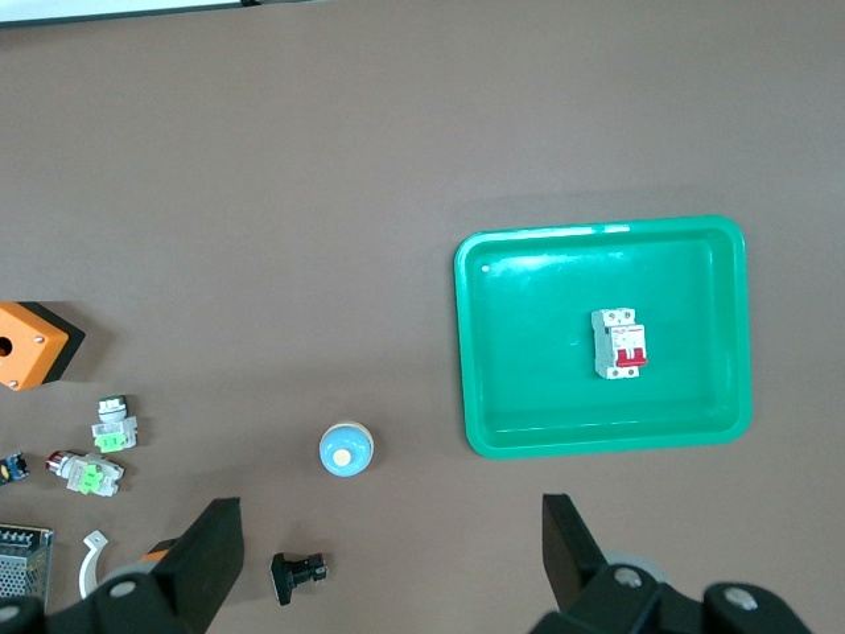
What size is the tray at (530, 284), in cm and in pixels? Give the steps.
Actual size ~ 33.0 cm
Edge pixels: (459, 347), (748, 327)
Size in pixels = sqrt((748 - 459)**2 + (347 - 327)**2) = 290 px
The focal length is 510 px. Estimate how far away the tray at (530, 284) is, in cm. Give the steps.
Depth = focal length * actual size / size in pixels = 510 * 33.0 / 290 = 58.0 cm
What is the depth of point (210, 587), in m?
0.13
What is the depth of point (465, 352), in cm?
58.9
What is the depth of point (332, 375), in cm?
62.0
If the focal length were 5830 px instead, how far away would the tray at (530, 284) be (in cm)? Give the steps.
Depth = focal length * actual size / size in pixels = 5830 * 33.0 / 290 = 663.4 cm
